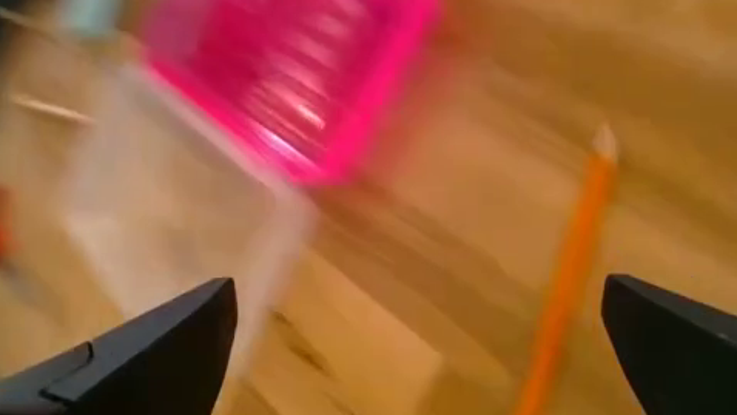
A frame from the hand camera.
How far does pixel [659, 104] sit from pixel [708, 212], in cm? Roughly 5 cm.
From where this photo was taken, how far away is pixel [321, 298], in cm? 28 cm or so.
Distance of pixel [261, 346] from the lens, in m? It's 0.30 m away.
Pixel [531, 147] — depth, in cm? The depth is 23 cm.
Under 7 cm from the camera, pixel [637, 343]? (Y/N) N
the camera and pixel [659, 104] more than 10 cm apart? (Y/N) Y
